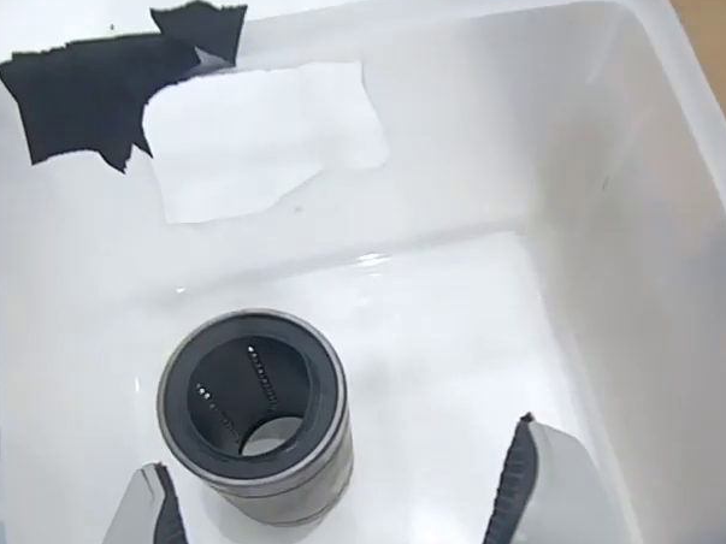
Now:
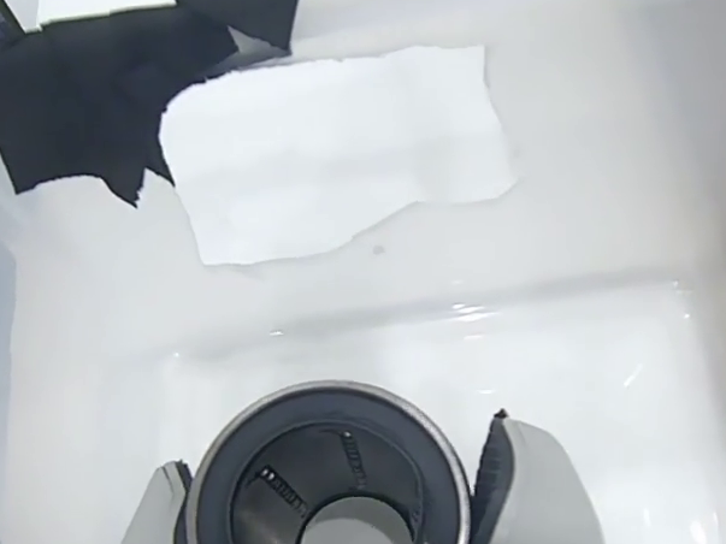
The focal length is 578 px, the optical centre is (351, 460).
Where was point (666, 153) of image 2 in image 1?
[489, 132]
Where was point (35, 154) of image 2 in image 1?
[52, 134]
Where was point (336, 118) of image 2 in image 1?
[265, 109]
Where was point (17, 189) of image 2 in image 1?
[33, 161]
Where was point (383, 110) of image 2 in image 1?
[296, 103]
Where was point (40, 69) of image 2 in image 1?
[65, 73]
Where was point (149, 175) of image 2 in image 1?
[135, 149]
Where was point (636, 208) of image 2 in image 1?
[477, 174]
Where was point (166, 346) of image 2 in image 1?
[131, 297]
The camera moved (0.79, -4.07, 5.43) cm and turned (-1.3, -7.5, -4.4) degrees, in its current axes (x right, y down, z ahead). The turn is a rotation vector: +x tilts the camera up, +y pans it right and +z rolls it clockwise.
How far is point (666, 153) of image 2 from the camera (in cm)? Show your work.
Match in image 1: (489, 132)
Lens distortion: too large to triangulate
Depth by eye ≈ 12.7 cm
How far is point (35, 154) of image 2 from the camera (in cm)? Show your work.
Match in image 1: (52, 134)
Lens distortion: too large to triangulate
Depth by eye ≈ 11.5 cm
